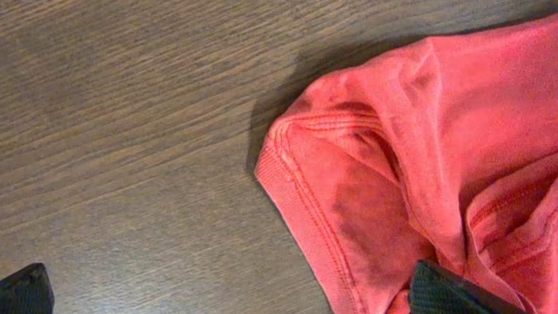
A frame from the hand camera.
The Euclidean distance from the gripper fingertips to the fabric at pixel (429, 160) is 15cm.
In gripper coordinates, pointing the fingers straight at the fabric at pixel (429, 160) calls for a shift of 11cm to the right and 2cm down.
